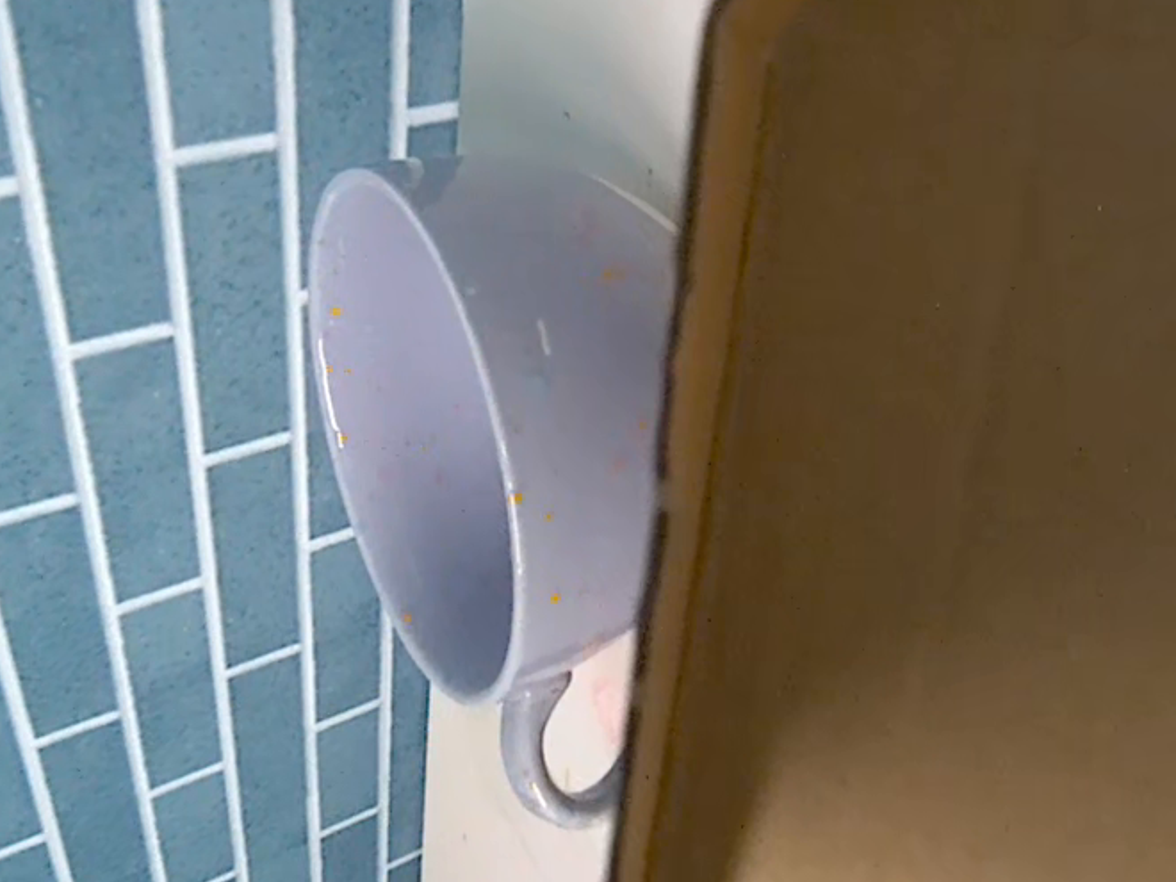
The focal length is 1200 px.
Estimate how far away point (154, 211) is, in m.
0.402
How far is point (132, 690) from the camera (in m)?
0.531
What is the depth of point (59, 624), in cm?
48.7
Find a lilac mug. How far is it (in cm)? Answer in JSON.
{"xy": [489, 277], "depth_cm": 23.5}
